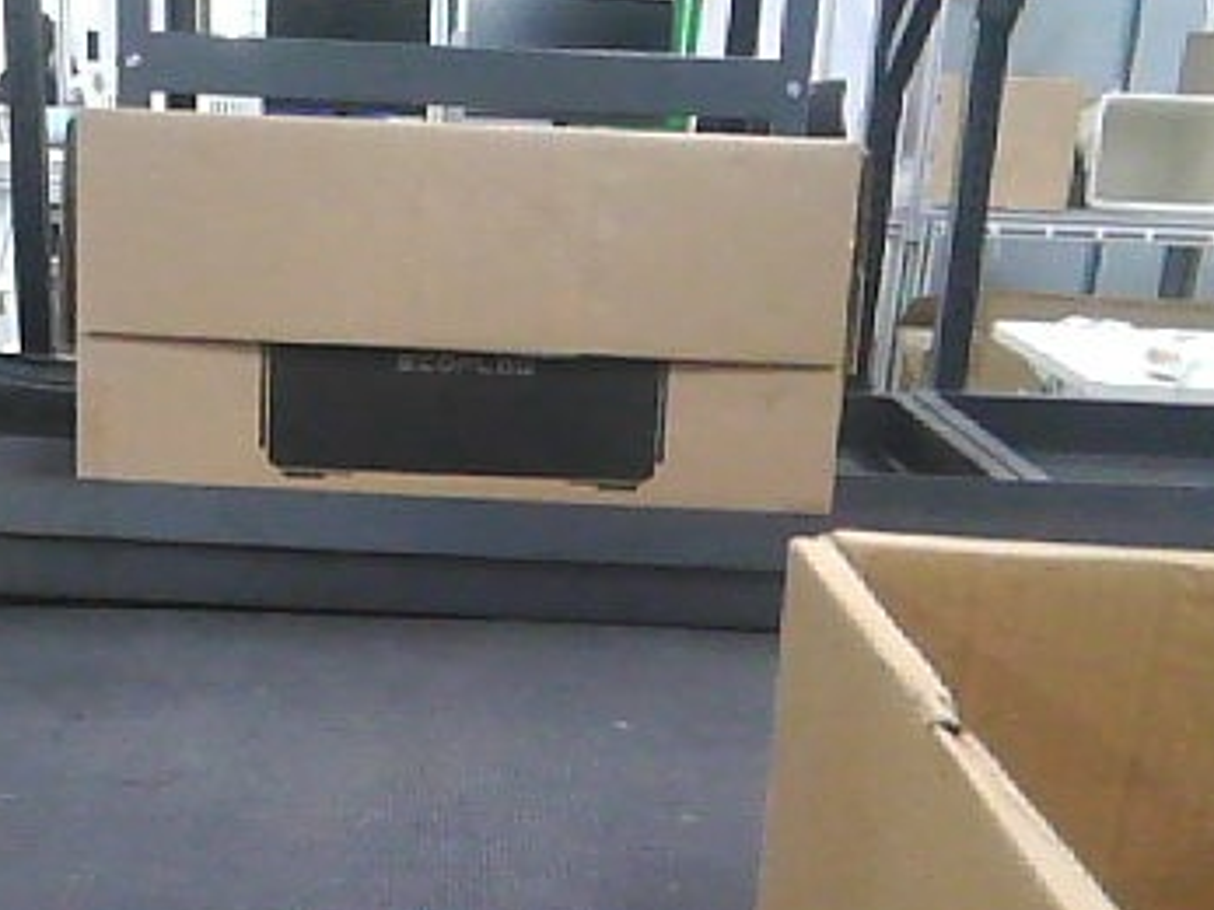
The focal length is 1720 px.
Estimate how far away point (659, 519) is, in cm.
102.6
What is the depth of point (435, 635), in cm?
102.5
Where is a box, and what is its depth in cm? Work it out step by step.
Location: (327, 302)
Endpoints: (80, 292), (845, 327)
Size in the image = √((845 - 80)² + (327 - 292)²) = 766 px
True size ≈ 44.4 cm
Distance from the camera = focal length · true size / size in the image = 1720 · 44.4 / 766 = 99.7 cm
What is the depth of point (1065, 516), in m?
0.966
